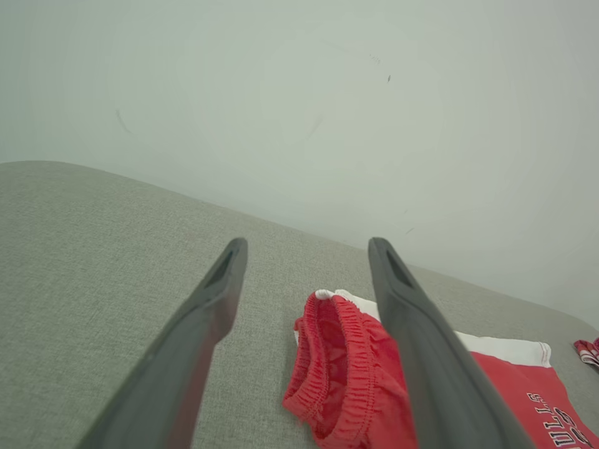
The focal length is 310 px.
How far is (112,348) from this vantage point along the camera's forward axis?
0.196 m

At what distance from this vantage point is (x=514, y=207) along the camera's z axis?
1.934 feet

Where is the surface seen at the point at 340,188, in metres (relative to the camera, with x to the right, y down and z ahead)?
(0.073, -0.067, 0.556)

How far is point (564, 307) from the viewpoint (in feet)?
2.369

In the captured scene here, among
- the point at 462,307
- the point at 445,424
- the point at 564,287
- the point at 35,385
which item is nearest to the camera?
the point at 445,424

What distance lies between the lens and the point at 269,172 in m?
0.537

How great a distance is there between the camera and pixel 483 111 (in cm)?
50.1

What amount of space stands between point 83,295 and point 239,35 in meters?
0.402

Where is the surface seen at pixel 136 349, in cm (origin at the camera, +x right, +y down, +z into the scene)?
(-10.7, 8.2, 20.0)

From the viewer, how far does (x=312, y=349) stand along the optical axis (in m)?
0.204

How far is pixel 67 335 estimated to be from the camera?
0.631ft

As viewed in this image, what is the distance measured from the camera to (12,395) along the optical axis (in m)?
0.157

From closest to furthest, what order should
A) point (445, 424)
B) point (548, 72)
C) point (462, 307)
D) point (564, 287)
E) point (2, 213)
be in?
point (445, 424)
point (2, 213)
point (462, 307)
point (548, 72)
point (564, 287)

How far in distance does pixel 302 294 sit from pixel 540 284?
2.222ft

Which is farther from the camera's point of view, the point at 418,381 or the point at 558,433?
the point at 558,433

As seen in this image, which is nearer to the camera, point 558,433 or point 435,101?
point 558,433

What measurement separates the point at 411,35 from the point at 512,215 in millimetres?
403

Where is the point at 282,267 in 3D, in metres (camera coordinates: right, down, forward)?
(-0.019, 0.046, 0.327)

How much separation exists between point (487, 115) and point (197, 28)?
1.600 ft

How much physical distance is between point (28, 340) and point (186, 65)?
16.39 inches

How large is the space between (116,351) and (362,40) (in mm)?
487

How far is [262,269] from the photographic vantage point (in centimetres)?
31.3

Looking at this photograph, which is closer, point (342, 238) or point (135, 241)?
point (135, 241)
